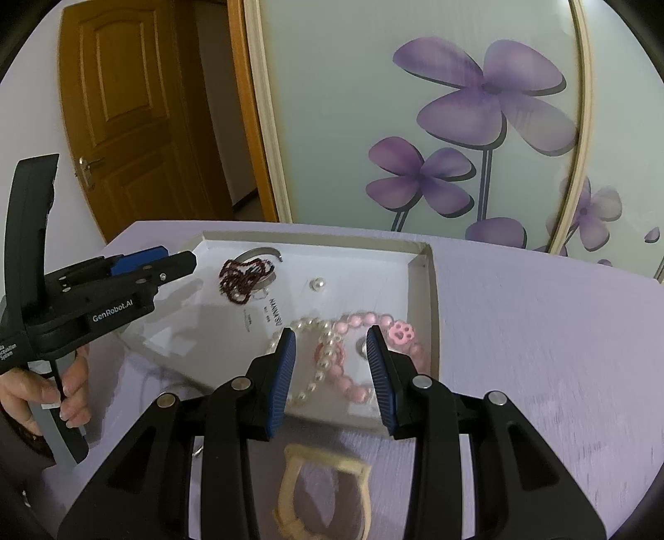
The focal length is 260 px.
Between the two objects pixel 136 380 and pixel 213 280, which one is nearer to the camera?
pixel 136 380

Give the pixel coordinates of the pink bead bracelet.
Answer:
[365,353]

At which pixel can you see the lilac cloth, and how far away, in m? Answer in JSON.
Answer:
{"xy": [540, 332], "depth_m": 0.177}

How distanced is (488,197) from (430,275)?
18.90 inches

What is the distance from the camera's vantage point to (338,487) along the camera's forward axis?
11.5cm

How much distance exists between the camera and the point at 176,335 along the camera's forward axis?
0.718 ft

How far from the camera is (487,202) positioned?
0.552 metres

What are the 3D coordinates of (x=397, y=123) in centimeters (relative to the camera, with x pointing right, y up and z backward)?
(15.3, 33.8, -50.7)

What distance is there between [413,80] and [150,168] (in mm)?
1380

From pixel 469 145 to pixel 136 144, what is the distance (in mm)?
1503

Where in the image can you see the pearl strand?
(322,362)

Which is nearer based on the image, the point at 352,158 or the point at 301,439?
the point at 301,439

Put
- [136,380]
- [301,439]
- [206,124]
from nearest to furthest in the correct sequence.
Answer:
[301,439] → [136,380] → [206,124]

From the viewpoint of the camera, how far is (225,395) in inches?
2.74

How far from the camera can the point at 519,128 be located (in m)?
0.402

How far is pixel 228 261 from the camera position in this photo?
0.945 feet

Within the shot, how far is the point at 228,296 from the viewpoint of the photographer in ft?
0.830

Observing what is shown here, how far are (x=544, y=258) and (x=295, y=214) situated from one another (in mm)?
664

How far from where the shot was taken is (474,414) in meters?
0.065

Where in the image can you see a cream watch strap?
(328, 494)

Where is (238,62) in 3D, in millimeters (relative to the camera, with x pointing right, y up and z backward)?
(-236, 526, -456)
